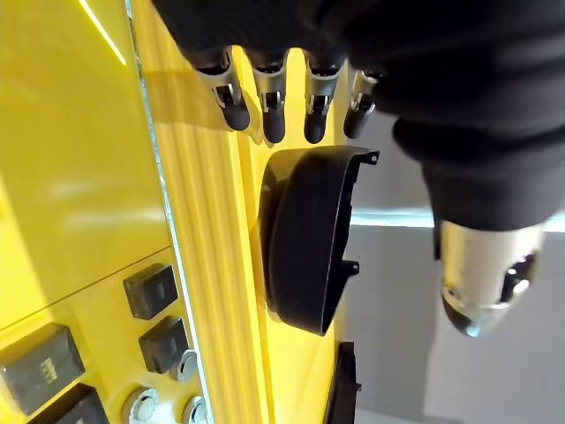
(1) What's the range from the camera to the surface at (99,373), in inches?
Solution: 21.0 in
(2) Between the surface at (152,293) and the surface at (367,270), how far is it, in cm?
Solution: 60.1 cm
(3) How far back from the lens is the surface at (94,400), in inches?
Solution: 20.6 in
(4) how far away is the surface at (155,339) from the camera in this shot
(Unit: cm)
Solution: 65.5 cm
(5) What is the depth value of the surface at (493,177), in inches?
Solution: 2.1 in
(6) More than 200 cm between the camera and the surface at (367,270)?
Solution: no
